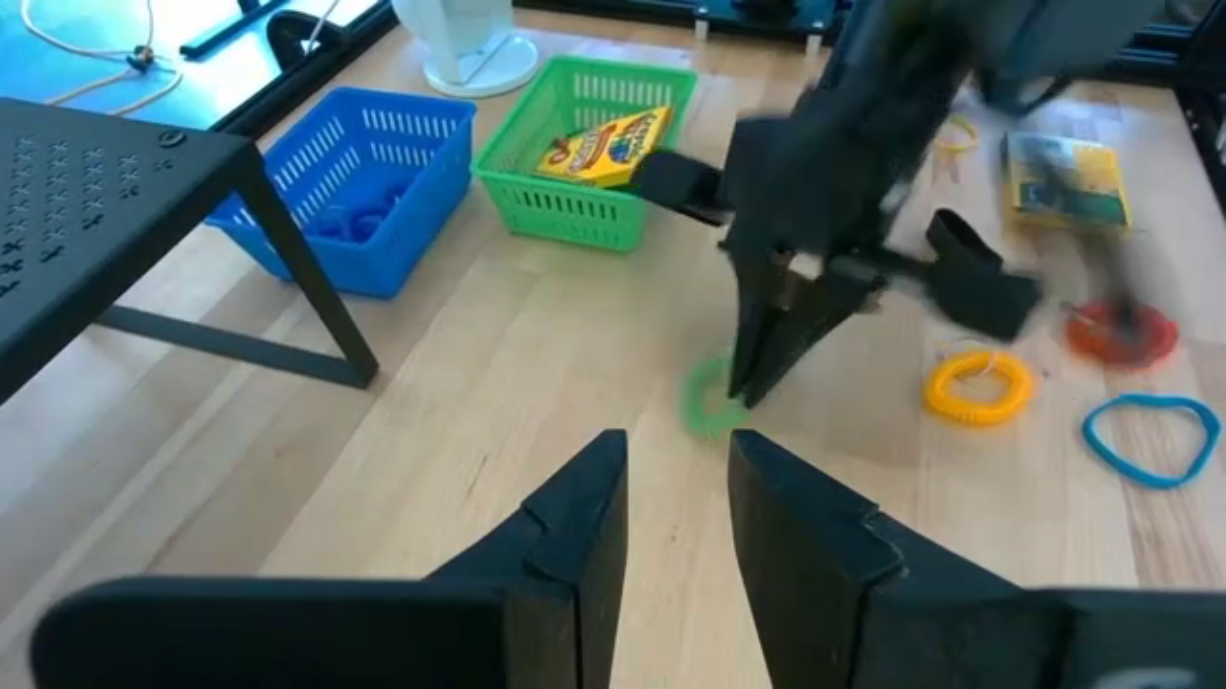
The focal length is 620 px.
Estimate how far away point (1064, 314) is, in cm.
36.8
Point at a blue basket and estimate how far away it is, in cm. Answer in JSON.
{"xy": [368, 163], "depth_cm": 46.8}
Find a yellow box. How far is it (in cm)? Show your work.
Pixel: (1087, 161)
Edge pixels: (1006, 178), (1122, 185)
Size in the image = sqrt((1122 - 1006)^2 + (185 - 178)^2) = 116 px
True size: about 7.8 cm
Depth = focal length * true size / size in the image = 620 * 7.8 / 116 = 41.7 cm
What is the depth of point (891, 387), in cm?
33.8
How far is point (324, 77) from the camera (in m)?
0.56
